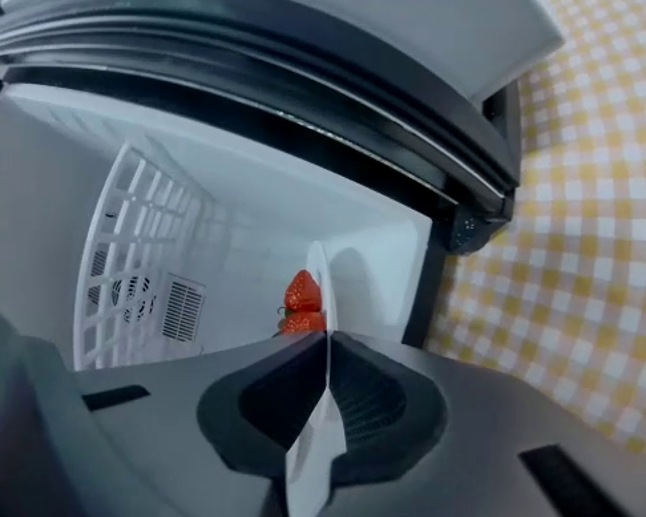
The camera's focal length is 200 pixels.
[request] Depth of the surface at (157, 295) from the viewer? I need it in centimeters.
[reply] around 25.2 centimeters
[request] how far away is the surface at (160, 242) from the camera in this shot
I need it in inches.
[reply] around 7.9 inches
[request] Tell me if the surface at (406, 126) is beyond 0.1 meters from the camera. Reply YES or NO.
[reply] NO
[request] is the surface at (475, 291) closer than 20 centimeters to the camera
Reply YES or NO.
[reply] YES
